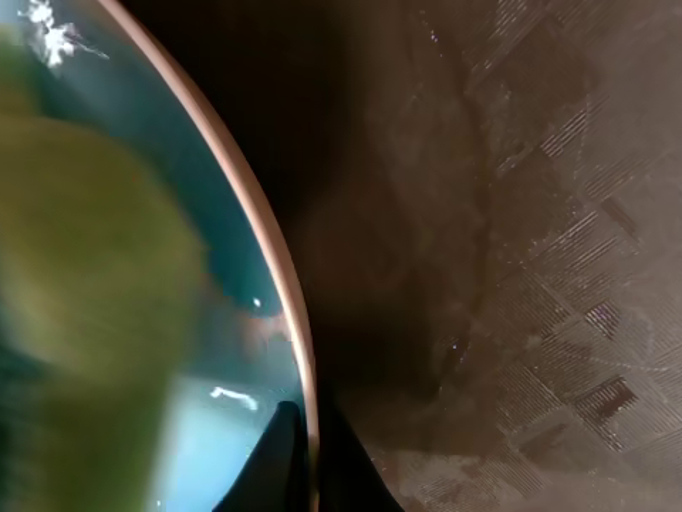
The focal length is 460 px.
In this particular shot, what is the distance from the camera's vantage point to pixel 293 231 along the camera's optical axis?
0.086 m

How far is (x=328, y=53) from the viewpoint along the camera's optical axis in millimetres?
73

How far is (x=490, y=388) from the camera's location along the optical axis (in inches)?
3.37

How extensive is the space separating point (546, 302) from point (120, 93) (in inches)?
3.25

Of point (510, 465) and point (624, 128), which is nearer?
point (624, 128)

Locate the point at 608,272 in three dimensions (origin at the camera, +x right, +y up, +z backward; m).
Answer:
(0.041, -0.003, -0.073)

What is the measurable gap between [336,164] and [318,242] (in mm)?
15

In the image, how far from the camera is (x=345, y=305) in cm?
8.8

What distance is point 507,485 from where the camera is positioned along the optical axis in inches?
3.61

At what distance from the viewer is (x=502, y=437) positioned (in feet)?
0.290

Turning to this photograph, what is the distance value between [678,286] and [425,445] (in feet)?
0.171

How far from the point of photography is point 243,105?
3.15 inches

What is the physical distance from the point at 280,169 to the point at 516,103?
0.039 meters

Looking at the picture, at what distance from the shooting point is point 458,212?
0.251 feet

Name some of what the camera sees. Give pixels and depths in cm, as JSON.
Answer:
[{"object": "wet tray floor", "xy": [571, 256], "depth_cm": 7.4}]

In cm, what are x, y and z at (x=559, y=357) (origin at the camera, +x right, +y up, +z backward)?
(3.7, -1.7, -8.0)
